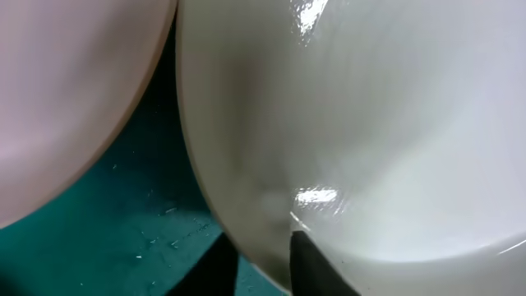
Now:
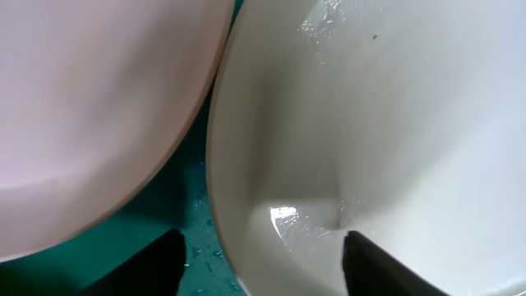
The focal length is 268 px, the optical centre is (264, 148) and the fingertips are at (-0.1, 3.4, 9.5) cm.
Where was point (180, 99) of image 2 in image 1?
[126, 78]
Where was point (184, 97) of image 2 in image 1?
[131, 75]
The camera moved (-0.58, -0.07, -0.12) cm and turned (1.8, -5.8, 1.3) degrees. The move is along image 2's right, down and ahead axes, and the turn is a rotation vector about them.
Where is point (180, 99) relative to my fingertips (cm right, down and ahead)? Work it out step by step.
Same point in image 1: (126, 78)
Lens distortion: small
Corrected for the turn = (126, 78) rotated by (-1.8, 5.8, -1.3) degrees = (158, 93)
Shift in x = 158 - 180 = -22 px
Pixels from centre = 158 - 264 = -106 px
Depth = (focal length * move right - pixels from centre * move ahead) / shift = (268 * (-0.58) - (-106) * (-0.12)) / (-22) = (-155.44 - 12.72) / (-22) = -168.16 / (-22) = 7.6 cm
Right of the camera = (x - centre x) * depth / focal length = (180 - 264) * 7.6 / 268 = -2.4 cm
Down from the camera = (y - centre y) * depth / focal length = (99 - 148) * 7.6 / 268 = -1.4 cm
Offset = (right, down, depth) - fingertips = (-2.4, -1.4, 7.6) - (-0.1, 3.4, 9.5) = (-2.3, -4.8, -1.9) cm
Between the fingers? no
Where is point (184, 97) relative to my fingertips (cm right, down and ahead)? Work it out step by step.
Same point in image 1: (131, 75)
Lens distortion: small
Corrected for the turn = (131, 75) rotated by (-1.8, 5.8, -1.3) degrees = (163, 89)
Shift in x = 163 - 184 = -21 px
Pixels from centre = 163 - 264 = -101 px
Depth = (focal length * move right - pixels from centre * move ahead) / shift = (268 * (-0.58) - (-101) * (-0.12)) / (-21) = (-155.44 - 12.12) / (-21) = -167.56 / (-21) = 8.0 cm
Right of the camera = (x - centre x) * depth / focal length = (184 - 264) * 8.0 / 268 = -2.4 cm
Down from the camera = (y - centre y) * depth / focal length = (97 - 148) * 8.0 / 268 = -1.5 cm
Offset = (right, down, depth) - fingertips = (-2.4, -1.5, 8.0) - (-0.1, 3.4, 9.5) = (-2.3, -4.9, -1.5) cm
Between the fingers? no
